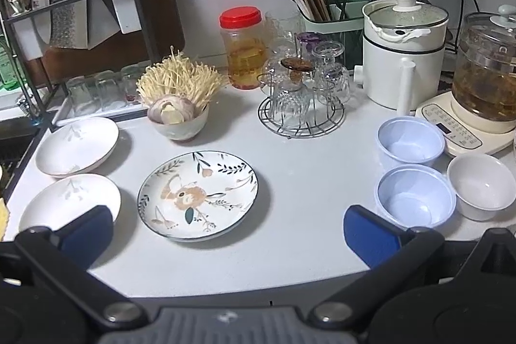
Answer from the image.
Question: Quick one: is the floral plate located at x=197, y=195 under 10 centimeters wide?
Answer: no

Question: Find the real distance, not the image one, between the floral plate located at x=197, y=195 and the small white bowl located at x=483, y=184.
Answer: They're about 45.2 centimeters apart.

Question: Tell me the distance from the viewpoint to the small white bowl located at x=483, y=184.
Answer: Roughly 44.7 centimeters.

